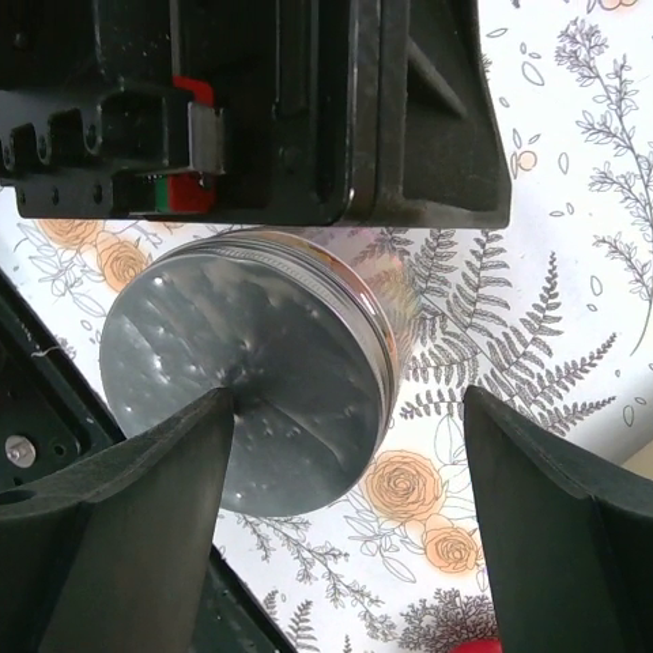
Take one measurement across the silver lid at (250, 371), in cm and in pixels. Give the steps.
Actual size ≈ 8.0 cm
Endpoints: (131, 283), (369, 460)
Size in the image = √((369 − 131)² + (460 − 283)²) = 297 px
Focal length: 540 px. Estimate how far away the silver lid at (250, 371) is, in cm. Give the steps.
Distance from the camera = focal length × actual size ÷ size in the image = 540 × 8.0 ÷ 297 = 14.5 cm
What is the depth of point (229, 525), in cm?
29.1
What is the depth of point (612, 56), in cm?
19.8
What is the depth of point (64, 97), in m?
0.076
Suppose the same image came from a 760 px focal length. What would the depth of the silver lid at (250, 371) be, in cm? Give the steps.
Distance from the camera = focal length × actual size ÷ size in the image = 760 × 8.0 ÷ 297 = 20.5 cm
